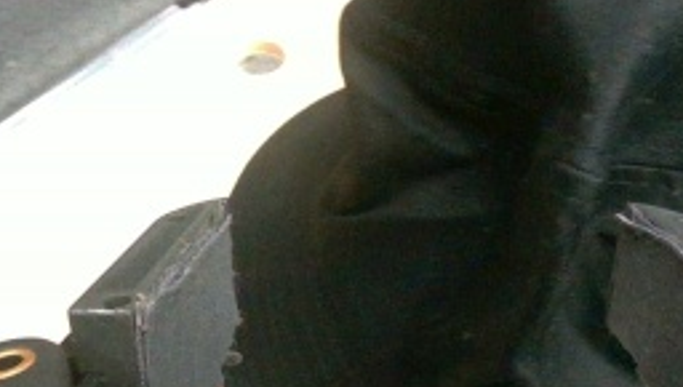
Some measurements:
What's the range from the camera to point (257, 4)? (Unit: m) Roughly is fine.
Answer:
~0.56 metres
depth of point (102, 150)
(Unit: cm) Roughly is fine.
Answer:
~44 centimetres
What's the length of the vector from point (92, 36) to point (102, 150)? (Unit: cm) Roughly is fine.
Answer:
~120 centimetres
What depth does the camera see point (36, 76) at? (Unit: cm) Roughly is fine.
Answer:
~139 centimetres
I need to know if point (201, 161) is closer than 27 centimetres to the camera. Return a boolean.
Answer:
false
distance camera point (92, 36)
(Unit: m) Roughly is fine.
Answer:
~1.49 metres
